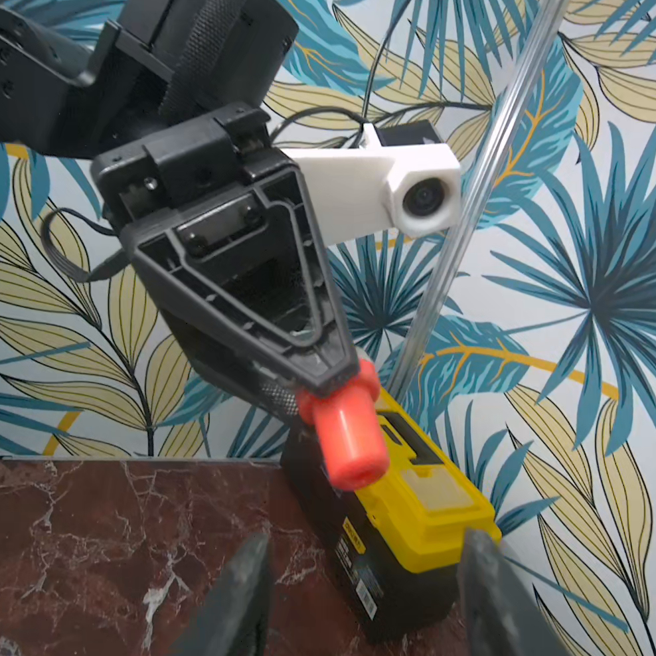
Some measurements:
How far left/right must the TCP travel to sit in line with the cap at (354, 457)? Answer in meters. 0.004 left
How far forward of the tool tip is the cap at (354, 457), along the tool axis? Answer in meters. 0.029
